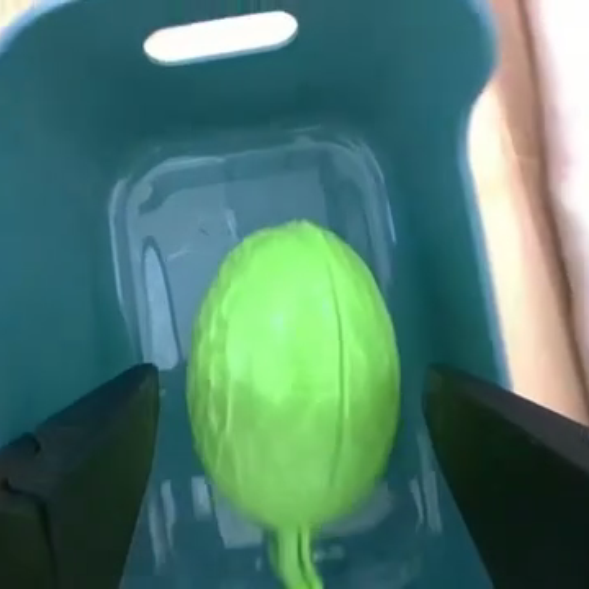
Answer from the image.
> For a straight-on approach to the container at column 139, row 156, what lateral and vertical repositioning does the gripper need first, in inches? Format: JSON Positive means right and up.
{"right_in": -1.6, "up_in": 1.7}
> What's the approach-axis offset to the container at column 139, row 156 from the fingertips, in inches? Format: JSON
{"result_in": 2.3}
